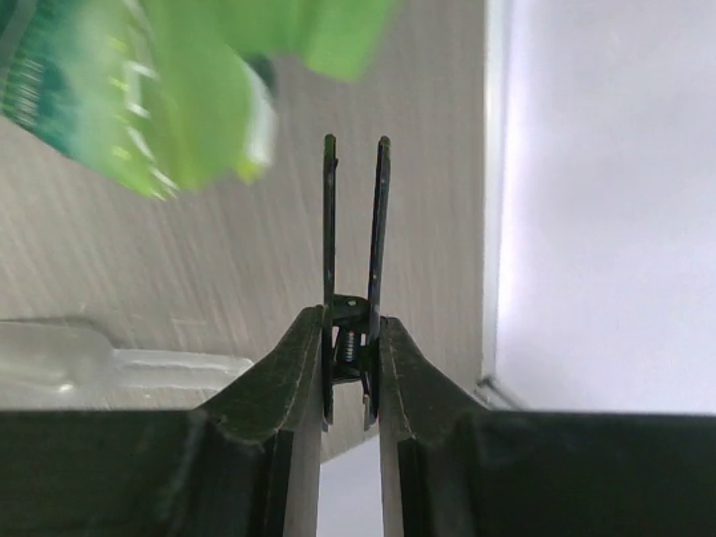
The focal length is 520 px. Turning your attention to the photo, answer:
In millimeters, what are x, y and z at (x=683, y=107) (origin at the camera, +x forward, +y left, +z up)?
(371, -237, 117)

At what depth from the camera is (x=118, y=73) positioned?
201 mm

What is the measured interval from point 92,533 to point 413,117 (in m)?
0.46

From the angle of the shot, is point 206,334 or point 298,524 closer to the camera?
point 298,524

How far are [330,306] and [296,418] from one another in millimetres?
62

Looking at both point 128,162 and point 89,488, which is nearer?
point 89,488

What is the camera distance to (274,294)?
1.509 ft

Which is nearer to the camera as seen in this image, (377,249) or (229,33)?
(377,249)

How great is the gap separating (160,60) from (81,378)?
0.28 metres

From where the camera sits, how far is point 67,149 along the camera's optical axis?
0.22 metres

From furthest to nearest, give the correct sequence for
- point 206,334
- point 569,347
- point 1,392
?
point 569,347 > point 206,334 > point 1,392

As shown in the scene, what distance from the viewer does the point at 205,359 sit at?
0.45 m

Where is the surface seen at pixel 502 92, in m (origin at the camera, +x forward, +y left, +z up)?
(0.505, -0.142, 0.172)

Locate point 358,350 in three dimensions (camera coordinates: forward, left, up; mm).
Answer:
(136, 0, -21)

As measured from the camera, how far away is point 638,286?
18.05 inches

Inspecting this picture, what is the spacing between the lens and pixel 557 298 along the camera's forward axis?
0.56 metres

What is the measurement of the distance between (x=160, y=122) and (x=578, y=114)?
391mm

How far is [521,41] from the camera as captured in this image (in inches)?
18.85

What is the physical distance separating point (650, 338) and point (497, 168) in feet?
0.72

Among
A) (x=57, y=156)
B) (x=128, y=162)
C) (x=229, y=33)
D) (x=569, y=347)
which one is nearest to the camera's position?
(x=229, y=33)

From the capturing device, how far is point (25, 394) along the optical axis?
14.25 inches

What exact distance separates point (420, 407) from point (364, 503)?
574mm

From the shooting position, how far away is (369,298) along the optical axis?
0.450 feet
